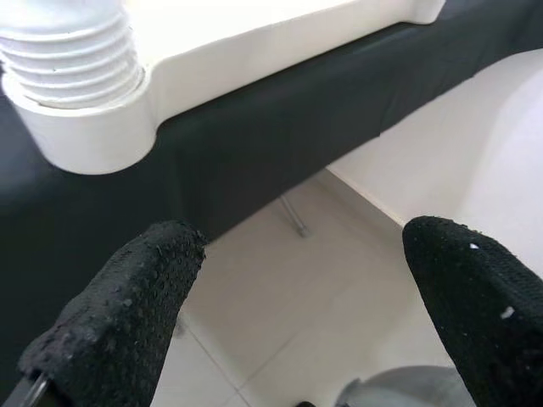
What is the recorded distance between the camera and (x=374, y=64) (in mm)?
308

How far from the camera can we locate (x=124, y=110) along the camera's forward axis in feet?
0.494

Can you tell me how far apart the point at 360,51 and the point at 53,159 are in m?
0.246

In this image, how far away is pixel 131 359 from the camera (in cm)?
6.3

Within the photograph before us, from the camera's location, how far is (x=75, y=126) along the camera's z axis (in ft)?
0.474

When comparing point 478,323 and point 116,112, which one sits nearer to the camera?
point 478,323

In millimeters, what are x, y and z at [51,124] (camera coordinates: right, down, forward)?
(-95, -32, 142)

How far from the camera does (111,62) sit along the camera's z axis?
135 millimetres

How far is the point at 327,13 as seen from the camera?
24.8cm

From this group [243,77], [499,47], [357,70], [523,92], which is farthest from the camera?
[523,92]

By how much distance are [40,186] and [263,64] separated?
152 millimetres

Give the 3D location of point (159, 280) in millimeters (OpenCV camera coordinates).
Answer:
(-25, 17, 73)

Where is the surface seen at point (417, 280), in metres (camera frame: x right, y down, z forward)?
(0.039, 0.022, 0.096)

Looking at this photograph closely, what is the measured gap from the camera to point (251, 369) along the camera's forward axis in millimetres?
805

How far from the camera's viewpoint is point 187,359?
0.795m

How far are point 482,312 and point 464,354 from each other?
13mm

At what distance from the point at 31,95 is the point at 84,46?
0.113 ft

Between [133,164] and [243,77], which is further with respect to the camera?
[243,77]

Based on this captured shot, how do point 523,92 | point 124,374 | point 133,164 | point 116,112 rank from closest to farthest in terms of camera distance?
point 124,374 < point 116,112 < point 133,164 < point 523,92

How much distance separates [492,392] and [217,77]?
199mm

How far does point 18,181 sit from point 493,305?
191 millimetres

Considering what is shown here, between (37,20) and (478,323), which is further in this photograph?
(37,20)

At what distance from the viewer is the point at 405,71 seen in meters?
0.351
